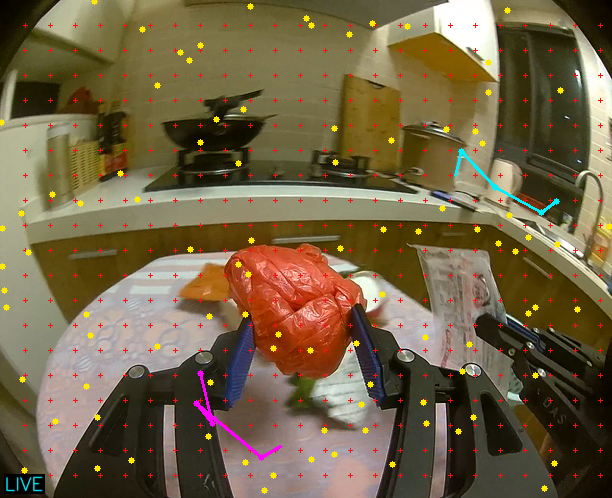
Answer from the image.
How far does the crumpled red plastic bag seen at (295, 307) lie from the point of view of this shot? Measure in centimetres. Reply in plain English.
I'd estimate 11.2 cm.
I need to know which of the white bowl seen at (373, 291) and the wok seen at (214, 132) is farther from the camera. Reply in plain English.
That's the wok.
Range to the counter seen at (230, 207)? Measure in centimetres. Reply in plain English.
Approximately 40.5 cm.
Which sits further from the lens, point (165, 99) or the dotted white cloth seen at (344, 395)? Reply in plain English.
That's point (165, 99).
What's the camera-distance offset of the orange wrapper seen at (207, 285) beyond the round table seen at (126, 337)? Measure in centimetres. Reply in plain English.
Around 8.9 cm, I think.
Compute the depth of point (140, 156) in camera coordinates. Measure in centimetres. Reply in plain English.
72.8 cm.
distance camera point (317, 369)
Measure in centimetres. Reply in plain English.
Estimated at 11.0 cm.
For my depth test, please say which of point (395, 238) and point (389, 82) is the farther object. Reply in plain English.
Point (389, 82), I'd say.
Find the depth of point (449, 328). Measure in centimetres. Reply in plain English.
Looks like 15.6 cm.
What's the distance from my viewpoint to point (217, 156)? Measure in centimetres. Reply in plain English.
The depth is 61.4 cm.
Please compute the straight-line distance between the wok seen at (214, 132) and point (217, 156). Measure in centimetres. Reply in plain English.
I'd say 13.7 cm.
